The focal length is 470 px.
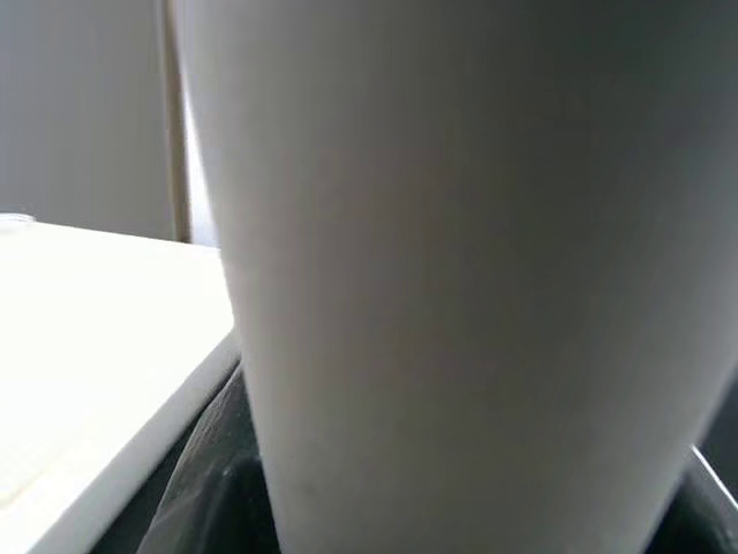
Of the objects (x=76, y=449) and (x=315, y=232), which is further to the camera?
(x=76, y=449)

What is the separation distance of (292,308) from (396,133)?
0.02m

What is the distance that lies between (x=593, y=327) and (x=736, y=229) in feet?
0.05

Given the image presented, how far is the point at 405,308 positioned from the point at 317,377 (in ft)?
0.05

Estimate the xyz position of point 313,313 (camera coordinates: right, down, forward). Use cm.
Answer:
(-0.6, 0.5, 5.2)

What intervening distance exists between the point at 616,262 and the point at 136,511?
0.744 ft

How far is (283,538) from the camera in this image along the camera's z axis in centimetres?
6.6

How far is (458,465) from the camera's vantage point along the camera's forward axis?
2.21 inches

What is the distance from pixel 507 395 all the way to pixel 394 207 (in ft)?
0.08

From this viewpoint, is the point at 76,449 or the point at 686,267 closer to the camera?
the point at 686,267

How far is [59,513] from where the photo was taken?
0.603 feet

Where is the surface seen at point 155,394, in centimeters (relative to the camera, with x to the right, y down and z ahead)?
(-11.9, 6.8, 25.9)

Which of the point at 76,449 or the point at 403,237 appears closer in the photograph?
the point at 403,237

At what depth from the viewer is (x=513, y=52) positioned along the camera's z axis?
0.129ft

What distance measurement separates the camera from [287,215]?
50mm

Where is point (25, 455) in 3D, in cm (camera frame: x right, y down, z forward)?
(-16.4, 8.7, 22.2)

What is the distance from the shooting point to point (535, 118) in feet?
0.13

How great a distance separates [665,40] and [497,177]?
0.056 feet

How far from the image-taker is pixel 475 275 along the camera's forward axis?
1.80 inches

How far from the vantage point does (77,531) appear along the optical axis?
18.5 cm

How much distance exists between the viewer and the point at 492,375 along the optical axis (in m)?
0.05
